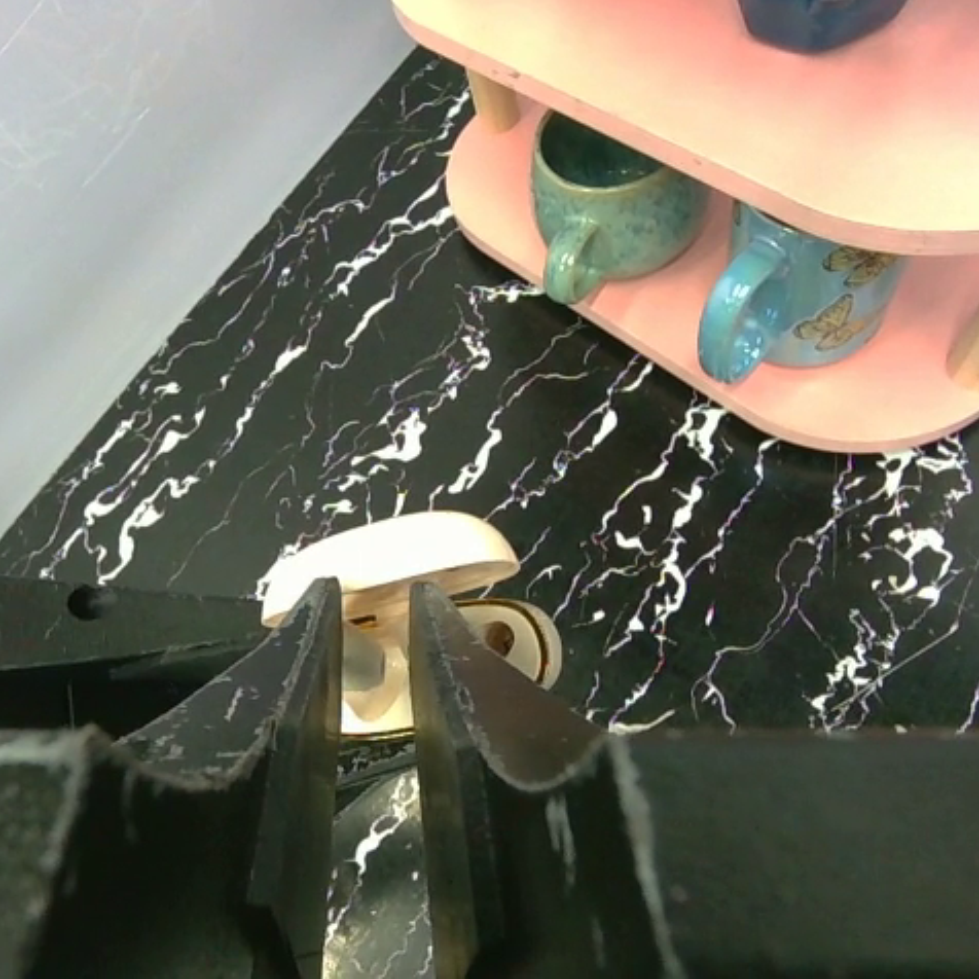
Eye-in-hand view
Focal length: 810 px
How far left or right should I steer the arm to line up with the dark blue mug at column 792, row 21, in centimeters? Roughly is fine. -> Right: 17 cm.
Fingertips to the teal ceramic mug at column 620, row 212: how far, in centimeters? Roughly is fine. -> 37 cm.
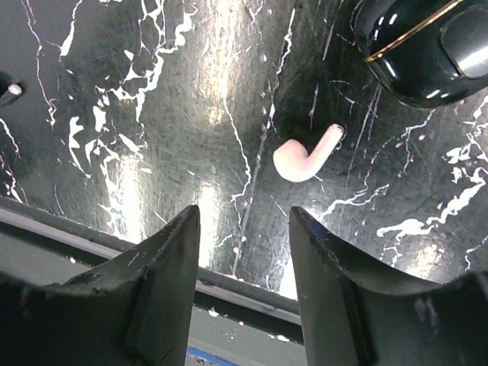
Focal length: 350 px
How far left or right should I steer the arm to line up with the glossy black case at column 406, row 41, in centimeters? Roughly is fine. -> Right: 5 cm.
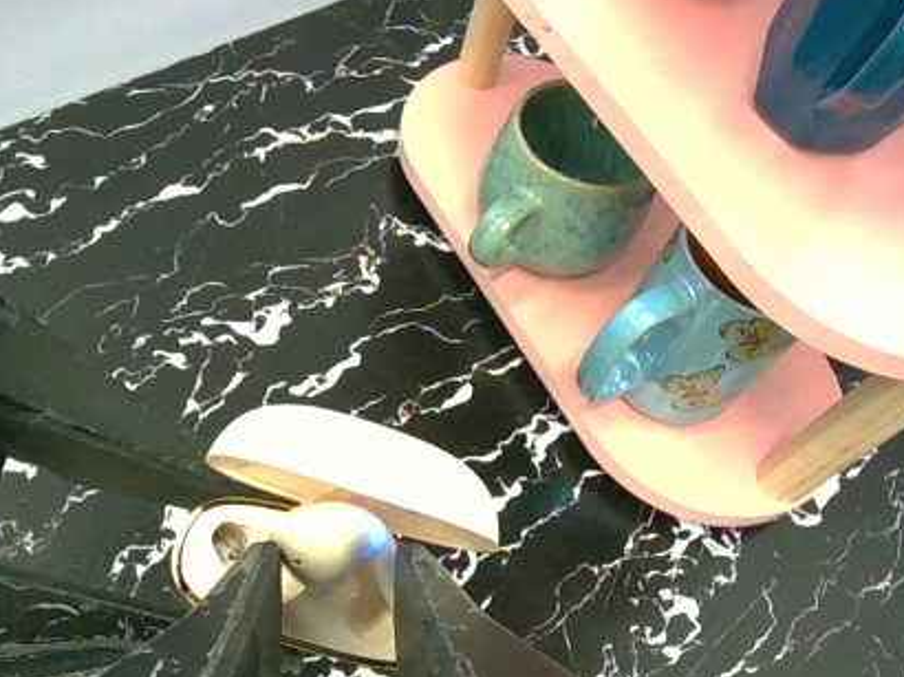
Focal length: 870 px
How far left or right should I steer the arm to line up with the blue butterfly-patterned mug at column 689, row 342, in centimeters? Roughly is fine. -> Right: 18 cm.
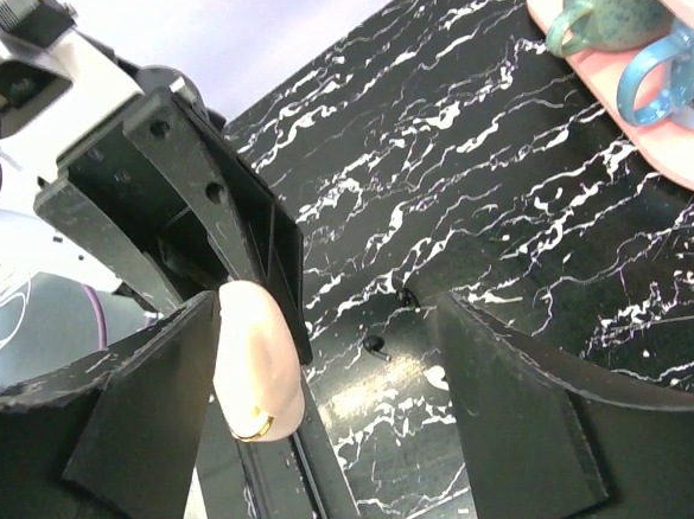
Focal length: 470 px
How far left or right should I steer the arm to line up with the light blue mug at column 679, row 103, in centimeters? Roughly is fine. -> Right: 29 cm.
